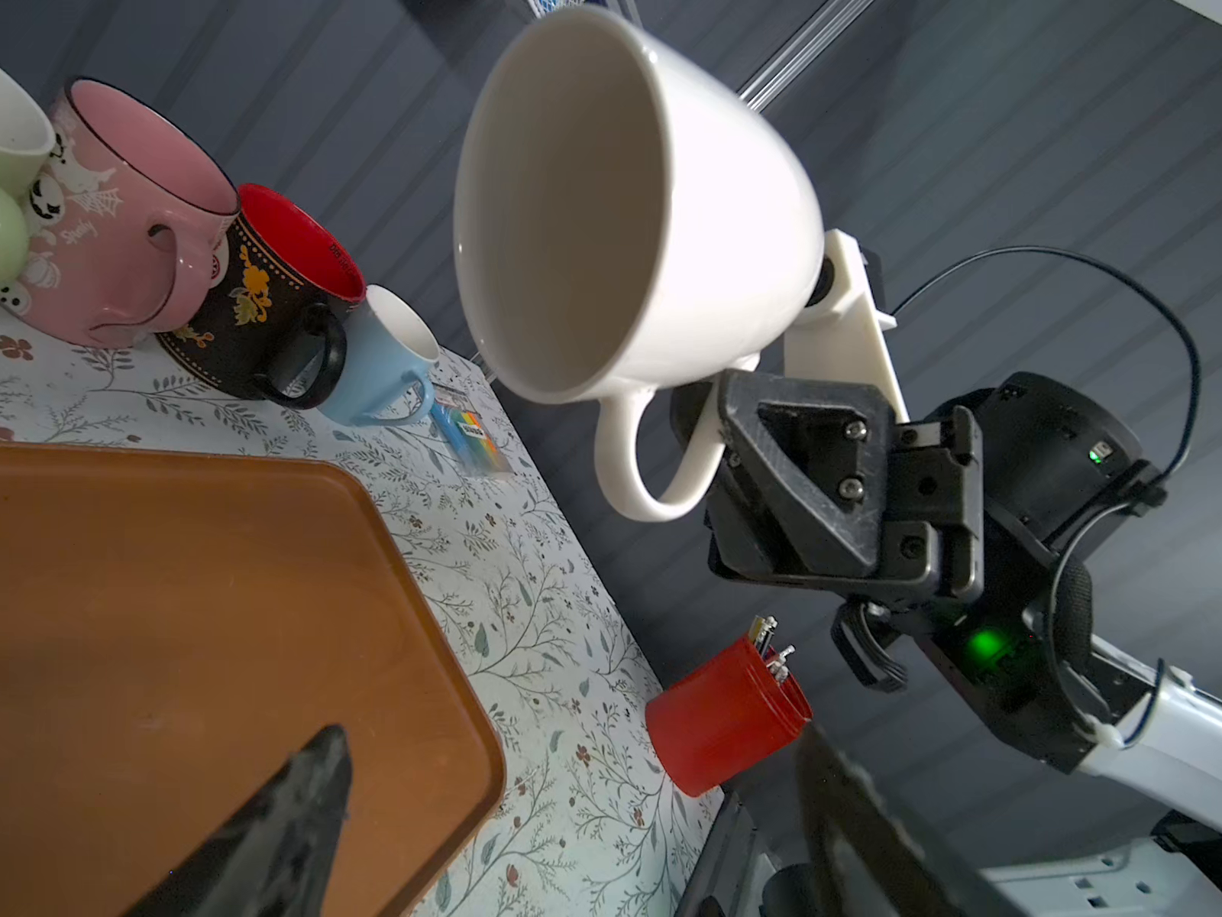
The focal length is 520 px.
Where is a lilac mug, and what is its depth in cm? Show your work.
Location: (130, 208)
Edges: (83, 345), (160, 115)
Apparent size = √((160 - 83)² + (345 - 115)²) = 243 px
Real size ≈ 13.8 cm
Distance = focal length × real size / apparent size = 520 × 13.8 / 243 = 29.5 cm
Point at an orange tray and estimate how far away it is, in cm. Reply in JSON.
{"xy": [115, 622], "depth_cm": 23.9}
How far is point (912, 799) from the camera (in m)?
0.60
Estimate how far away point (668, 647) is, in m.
0.74
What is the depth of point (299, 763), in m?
0.08
